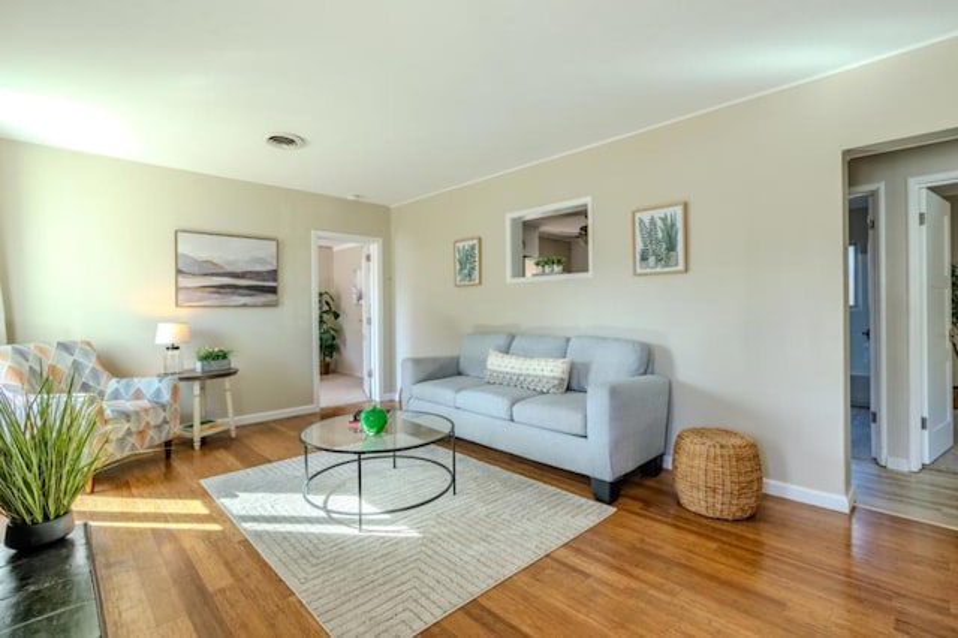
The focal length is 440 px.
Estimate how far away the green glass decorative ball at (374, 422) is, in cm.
264.1
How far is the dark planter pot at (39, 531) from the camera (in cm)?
133.4
